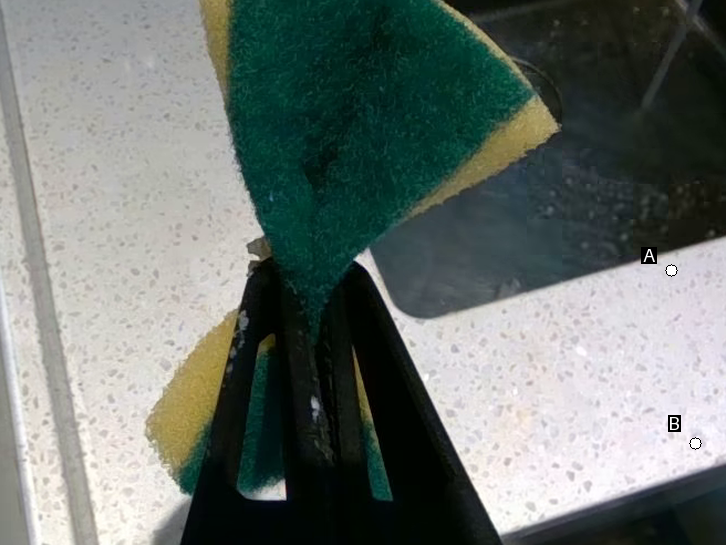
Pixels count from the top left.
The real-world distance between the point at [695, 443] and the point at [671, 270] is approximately 3.6 inches.
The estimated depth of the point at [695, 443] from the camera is 12.9 inches.
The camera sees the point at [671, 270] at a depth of 15.0 inches.
